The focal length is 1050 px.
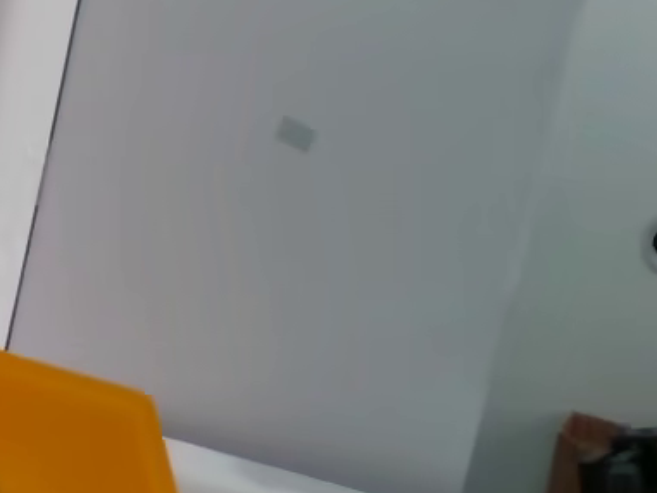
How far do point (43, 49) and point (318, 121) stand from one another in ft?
0.70

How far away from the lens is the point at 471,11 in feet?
2.69

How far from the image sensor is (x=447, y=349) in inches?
33.70

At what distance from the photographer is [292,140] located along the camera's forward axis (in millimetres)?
844

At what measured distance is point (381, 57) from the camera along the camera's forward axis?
829 millimetres

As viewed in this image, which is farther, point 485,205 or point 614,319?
point 614,319

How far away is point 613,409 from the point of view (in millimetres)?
3067

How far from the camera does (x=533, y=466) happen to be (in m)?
3.12

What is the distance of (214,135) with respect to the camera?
2.784 ft

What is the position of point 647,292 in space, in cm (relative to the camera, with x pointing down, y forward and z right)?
(13.3, 301.9, 92.5)

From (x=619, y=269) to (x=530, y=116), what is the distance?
90.94 inches

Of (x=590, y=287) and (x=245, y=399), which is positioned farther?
(x=590, y=287)

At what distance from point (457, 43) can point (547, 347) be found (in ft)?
7.79

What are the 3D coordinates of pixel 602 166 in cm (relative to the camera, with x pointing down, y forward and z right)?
(-23.1, 299.5, 78.7)

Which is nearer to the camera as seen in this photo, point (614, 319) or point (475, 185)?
point (475, 185)

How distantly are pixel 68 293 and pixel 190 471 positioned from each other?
0.622 ft

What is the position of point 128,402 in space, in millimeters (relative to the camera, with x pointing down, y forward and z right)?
(78, 532, -100)

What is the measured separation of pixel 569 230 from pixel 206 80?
2.34 metres

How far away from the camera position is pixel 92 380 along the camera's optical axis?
0.54m

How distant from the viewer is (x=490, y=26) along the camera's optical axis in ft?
2.69

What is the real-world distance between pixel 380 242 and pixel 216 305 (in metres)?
0.14
